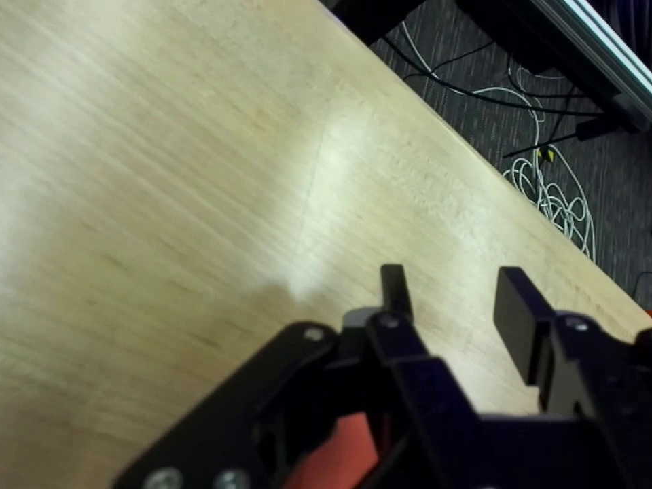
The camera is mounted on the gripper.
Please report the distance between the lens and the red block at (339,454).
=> ~19.4 centimetres
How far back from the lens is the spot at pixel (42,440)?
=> ~14.9 centimetres
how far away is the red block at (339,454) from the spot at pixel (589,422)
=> ~12.4 centimetres
